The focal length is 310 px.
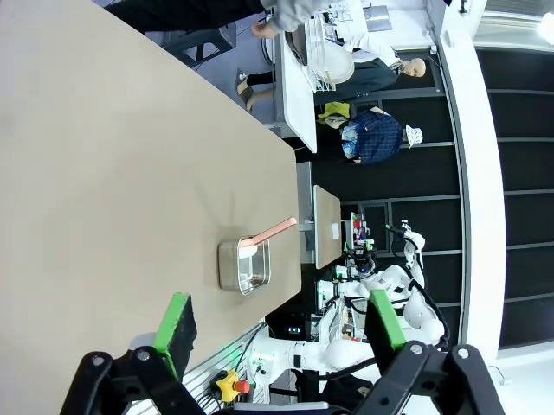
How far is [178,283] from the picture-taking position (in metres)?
0.534

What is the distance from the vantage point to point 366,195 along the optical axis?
4.864 metres

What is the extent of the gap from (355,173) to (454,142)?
1680 mm

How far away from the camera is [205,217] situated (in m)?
0.636

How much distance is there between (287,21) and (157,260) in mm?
1024

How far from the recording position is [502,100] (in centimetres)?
343.5

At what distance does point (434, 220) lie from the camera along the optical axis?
4.326m

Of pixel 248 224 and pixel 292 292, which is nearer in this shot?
pixel 248 224

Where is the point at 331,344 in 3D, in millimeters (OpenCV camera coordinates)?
(191, 460, 1014)

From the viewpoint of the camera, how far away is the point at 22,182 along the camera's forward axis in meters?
0.266

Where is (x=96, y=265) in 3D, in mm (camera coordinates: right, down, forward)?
(-238, 71, 366)

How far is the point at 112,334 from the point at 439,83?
520.8 centimetres

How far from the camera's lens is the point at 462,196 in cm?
398.3

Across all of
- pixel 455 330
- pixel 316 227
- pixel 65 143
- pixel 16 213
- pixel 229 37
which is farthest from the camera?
pixel 455 330

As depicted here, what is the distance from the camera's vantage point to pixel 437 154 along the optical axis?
433.3 cm

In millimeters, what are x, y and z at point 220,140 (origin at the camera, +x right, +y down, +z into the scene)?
(-130, -167, 709)

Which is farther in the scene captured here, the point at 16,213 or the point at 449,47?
the point at 449,47

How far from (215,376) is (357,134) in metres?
2.914

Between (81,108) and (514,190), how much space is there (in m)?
4.707

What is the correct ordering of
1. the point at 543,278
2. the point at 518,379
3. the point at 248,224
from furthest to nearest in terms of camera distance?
the point at 543,278, the point at 518,379, the point at 248,224

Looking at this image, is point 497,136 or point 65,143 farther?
point 497,136

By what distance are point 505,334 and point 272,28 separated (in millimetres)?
4791

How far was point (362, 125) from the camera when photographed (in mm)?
3200
